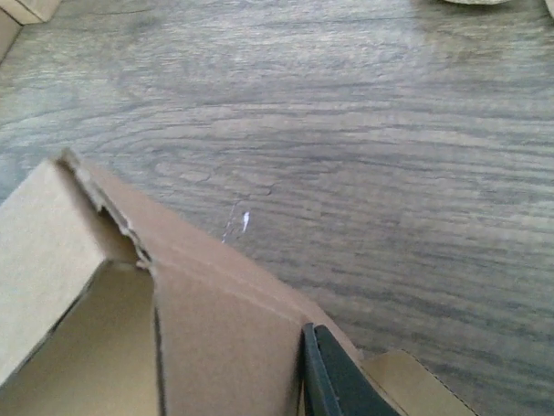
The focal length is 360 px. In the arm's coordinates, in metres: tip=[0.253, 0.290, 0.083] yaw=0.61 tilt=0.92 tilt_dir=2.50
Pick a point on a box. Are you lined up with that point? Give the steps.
Box: pixel (172, 366)
Going straight down, the gripper lands at: (284, 348)
Offset right in the image: about 0.006 m (measured parallel to the ground, though from here the point appears left of the landing spot)
Offset up in the image: about -0.005 m
Image right, in the arm's axes = (cos(yaw), sin(yaw)) = (cos(0.61), sin(0.61)) = (0.820, 0.573)
Image up, in the arm's axes = (-sin(yaw), cos(yaw)) = (-0.573, 0.820)
Move = offset right * image right + offset up * image up = 0.006 * (0.820, 0.573) + (-0.005) * (-0.573, 0.820) = (0.008, -0.001) m
Target = tip + move = (0.253, 0.290) + (0.008, -0.001) = (0.261, 0.289) m
Length of the move = sqrt(0.008^2 + (-0.001)^2) = 0.008 m
Lined up (within 0.02 m)? 0.008 < 0.02, so yes
